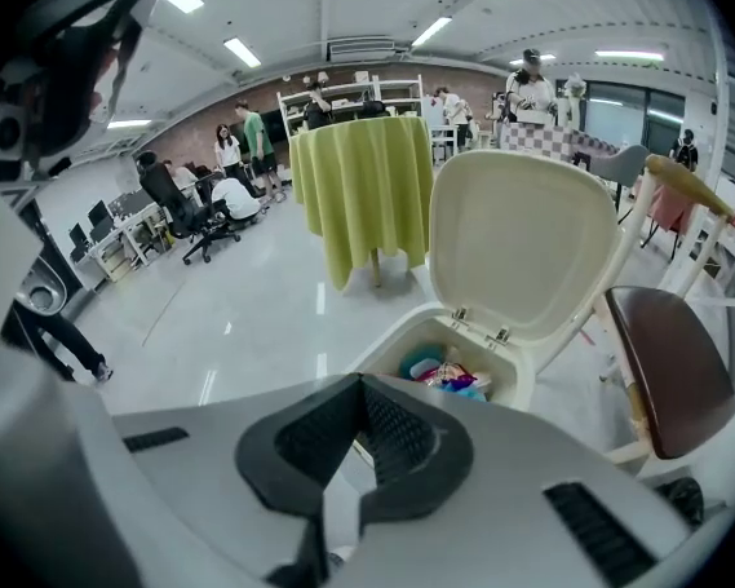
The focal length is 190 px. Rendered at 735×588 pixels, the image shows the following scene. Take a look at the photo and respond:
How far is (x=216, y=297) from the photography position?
1124mm

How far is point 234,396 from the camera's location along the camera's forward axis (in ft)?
2.10

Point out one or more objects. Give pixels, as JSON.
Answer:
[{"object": "lid", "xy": [525, 248]}]

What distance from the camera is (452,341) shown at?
12.78 inches

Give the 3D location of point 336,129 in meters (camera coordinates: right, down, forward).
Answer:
(-0.101, -0.540, 0.515)

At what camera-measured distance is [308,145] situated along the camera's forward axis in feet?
1.94

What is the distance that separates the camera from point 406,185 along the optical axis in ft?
2.18

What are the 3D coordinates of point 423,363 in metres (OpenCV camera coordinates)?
(0.109, 0.138, 0.368)

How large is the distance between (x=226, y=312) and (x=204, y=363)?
34.8 centimetres

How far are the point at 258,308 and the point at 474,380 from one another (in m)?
1.05

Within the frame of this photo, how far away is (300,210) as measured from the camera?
7.383 ft

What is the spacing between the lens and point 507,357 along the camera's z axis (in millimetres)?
243

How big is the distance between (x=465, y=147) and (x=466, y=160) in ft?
13.65

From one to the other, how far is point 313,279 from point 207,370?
73.0 centimetres

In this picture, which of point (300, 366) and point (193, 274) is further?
point (193, 274)

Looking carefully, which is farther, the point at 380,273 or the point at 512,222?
the point at 380,273

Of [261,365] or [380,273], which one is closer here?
[261,365]

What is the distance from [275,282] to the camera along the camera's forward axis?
115.3 centimetres
